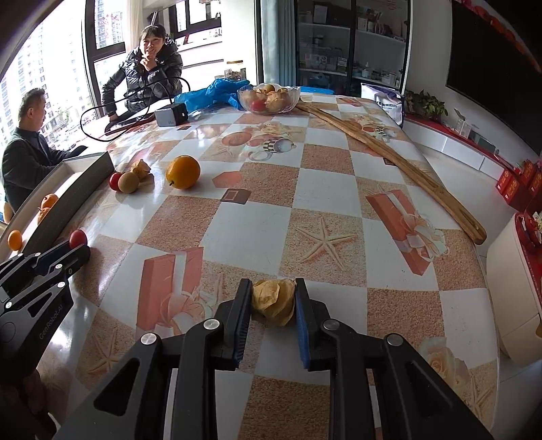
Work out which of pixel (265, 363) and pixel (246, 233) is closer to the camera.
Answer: Pixel (265, 363).
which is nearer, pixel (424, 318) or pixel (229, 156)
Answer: Pixel (424, 318).
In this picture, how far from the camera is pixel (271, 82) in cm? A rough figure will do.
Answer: 123 centimeters.
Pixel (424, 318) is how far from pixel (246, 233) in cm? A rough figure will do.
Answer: 15 centimeters.
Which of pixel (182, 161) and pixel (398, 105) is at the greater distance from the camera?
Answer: Pixel (398, 105).
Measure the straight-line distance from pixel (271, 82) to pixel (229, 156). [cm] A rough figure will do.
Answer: 140 centimeters.
